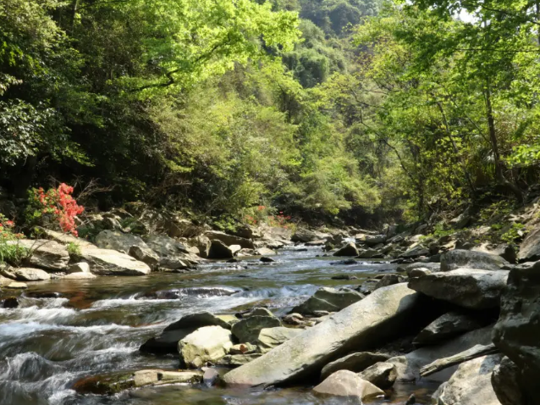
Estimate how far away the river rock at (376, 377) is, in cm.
433.2
